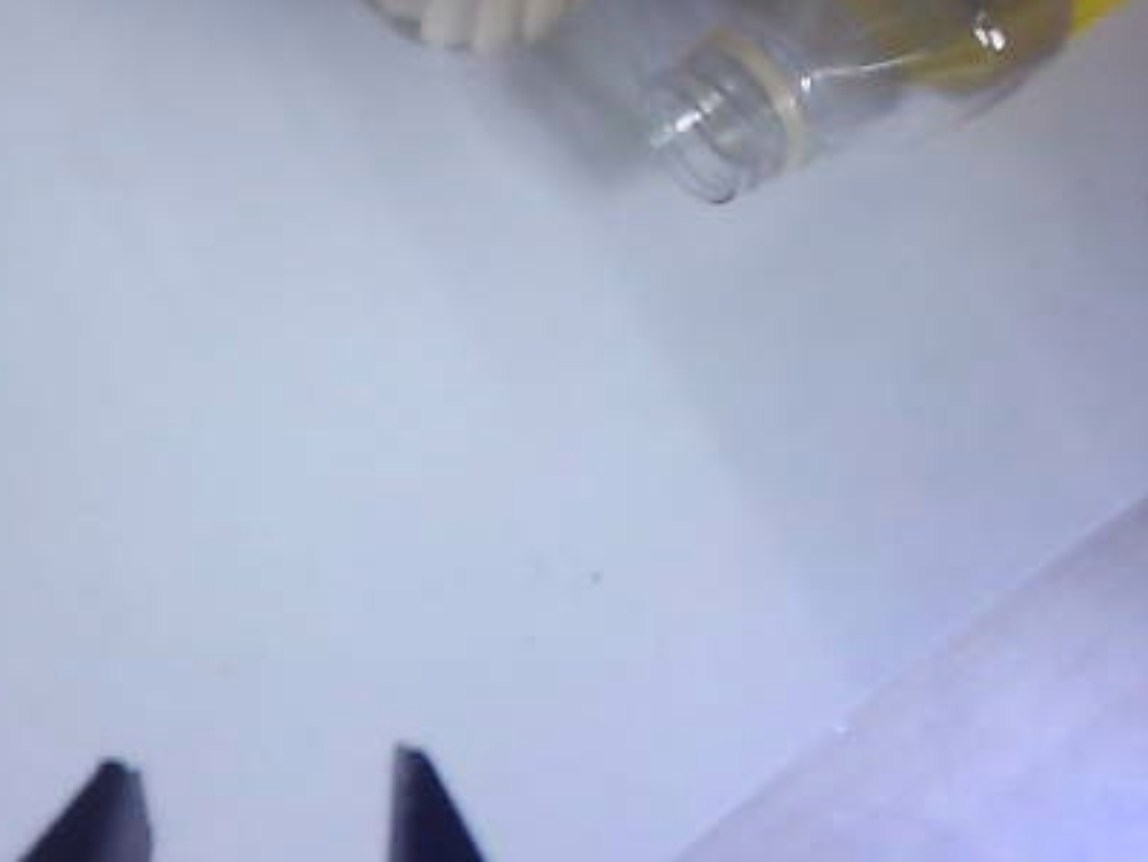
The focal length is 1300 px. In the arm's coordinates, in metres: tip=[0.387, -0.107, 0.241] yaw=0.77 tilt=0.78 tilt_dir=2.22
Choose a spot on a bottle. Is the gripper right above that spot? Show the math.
Bottle: at (894, 10)
Where the gripper would land: (244, 687)
Error right in the picture ≈ 0.118 m
Error up in the picture ≈ 0.130 m
Picture right, in the arm's axes = (cos(yaw), sin(yaw)) = (cos(0.77), sin(0.77)) = (0.718, 0.696)
Picture up, in the arm's axes = (-sin(yaw), cos(yaw)) = (-0.696, 0.718)
Move = error right · picture right + error up · picture up = 0.118 · (0.718, 0.696) + 0.130 · (-0.696, 0.718) = (-0.006, 0.175) m
New position = tip + move = (0.387, -0.107) + (-0.006, 0.175) = (0.381, 0.068) m
Length of the move = √((-0.006)² + 0.175²) = 0.175 m
Lined up (within 0.02 m)? 0.175 ≥ 0.02, so no
